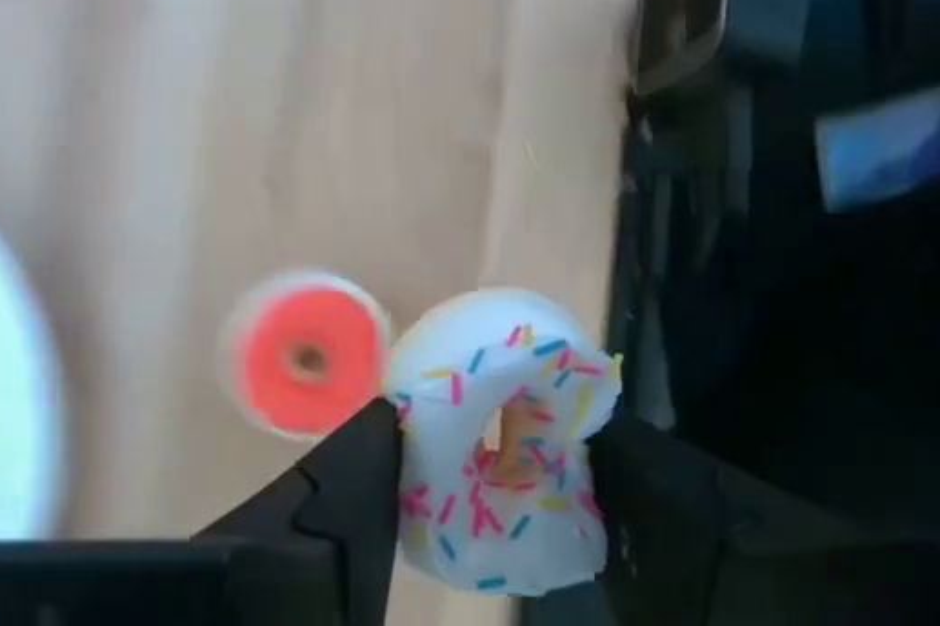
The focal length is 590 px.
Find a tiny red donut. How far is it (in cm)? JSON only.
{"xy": [313, 355], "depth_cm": 18.6}
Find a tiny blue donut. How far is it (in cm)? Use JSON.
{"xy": [502, 534], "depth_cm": 8.8}
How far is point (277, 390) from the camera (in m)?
0.183
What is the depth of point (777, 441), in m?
0.225
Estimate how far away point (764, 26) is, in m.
0.168
